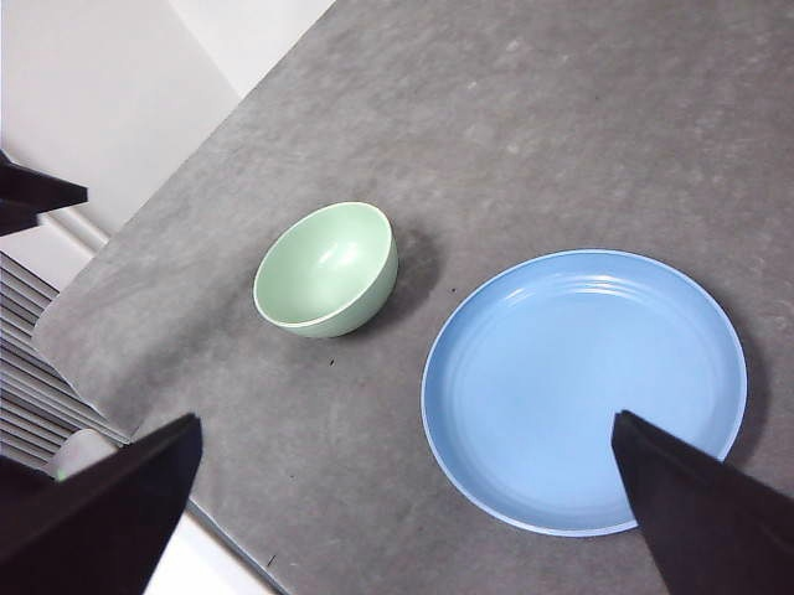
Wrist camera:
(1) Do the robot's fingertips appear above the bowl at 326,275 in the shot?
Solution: no
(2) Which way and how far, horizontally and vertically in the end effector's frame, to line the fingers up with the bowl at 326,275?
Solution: left: 7.8 cm / down: 10.6 cm
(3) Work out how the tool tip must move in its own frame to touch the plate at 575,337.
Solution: right: 11.8 cm / down: 9.8 cm / forward: 25.2 cm
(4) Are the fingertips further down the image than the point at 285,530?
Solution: no
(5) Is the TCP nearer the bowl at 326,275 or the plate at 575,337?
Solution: plate
